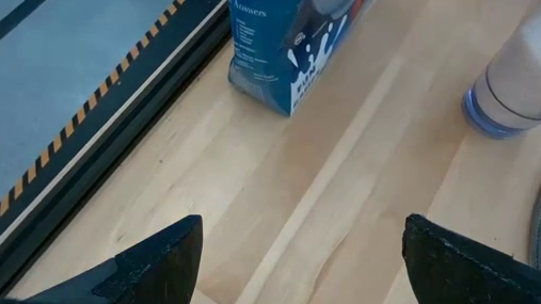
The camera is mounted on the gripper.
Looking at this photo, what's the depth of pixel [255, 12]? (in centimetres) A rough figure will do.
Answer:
21 cm
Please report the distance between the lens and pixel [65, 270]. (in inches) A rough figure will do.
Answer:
10 in
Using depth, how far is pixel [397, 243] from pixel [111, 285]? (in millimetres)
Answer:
264 mm
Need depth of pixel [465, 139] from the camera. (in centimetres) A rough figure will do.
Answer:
32 cm
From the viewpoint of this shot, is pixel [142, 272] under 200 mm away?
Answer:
yes
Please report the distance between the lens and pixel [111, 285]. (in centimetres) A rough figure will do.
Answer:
6 cm
